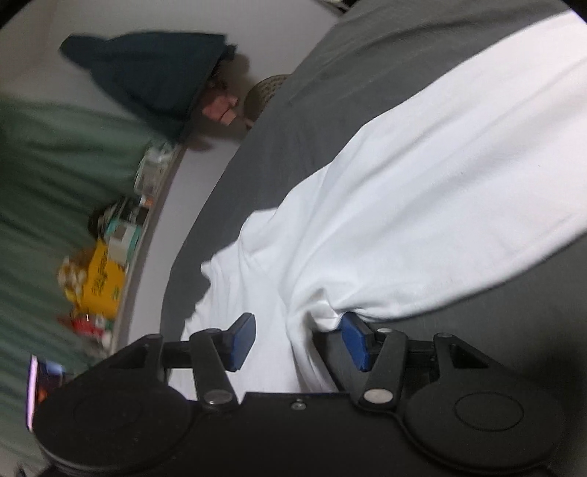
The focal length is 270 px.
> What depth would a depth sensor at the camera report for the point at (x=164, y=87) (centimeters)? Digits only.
100.9
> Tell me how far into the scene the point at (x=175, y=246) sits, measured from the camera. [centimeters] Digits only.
99.1
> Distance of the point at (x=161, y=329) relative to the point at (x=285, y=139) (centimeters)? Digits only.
68.1
